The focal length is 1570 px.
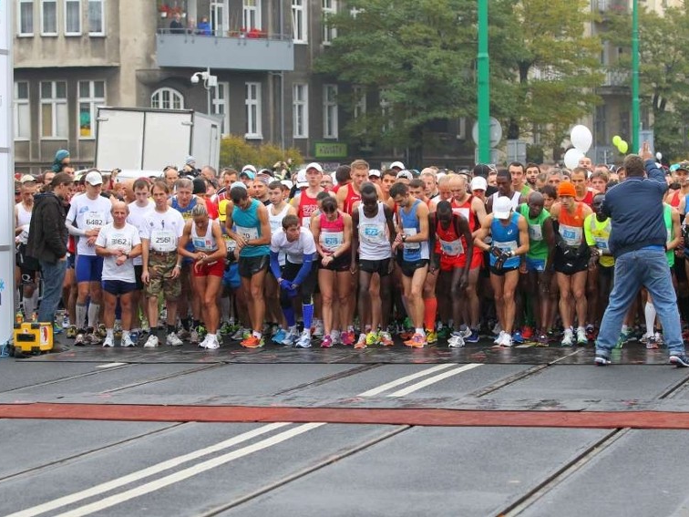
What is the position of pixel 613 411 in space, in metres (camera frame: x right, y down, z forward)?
(2.03, 1.16, 11.86)

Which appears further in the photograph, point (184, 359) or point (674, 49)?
point (674, 49)

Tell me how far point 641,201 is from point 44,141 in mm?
46633

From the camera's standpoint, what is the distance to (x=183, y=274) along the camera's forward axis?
18238mm

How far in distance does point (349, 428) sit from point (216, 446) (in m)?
1.15

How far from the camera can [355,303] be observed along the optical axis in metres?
18.0

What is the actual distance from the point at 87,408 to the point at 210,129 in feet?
72.2

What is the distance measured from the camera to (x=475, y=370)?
14.7 metres

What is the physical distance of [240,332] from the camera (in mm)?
18404

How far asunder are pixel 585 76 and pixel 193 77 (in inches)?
877

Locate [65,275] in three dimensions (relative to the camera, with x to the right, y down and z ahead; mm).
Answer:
(-3272, 203, 18471)

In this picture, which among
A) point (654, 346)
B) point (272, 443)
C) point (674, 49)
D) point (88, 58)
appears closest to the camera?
point (272, 443)

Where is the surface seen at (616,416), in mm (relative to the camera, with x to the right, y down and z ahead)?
(2007, 1163, 11590)

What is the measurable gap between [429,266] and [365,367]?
7.25 feet

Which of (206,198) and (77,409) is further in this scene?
(206,198)

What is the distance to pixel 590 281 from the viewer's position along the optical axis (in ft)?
55.5

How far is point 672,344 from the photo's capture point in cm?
1437

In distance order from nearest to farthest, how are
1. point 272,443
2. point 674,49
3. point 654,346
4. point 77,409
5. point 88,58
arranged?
1. point 272,443
2. point 77,409
3. point 654,346
4. point 88,58
5. point 674,49

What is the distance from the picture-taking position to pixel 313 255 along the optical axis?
56.9 ft

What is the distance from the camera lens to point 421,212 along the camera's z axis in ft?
55.4

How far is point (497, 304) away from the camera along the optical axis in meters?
17.0

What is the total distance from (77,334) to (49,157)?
1643 inches

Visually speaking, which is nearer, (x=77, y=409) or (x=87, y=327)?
(x=77, y=409)
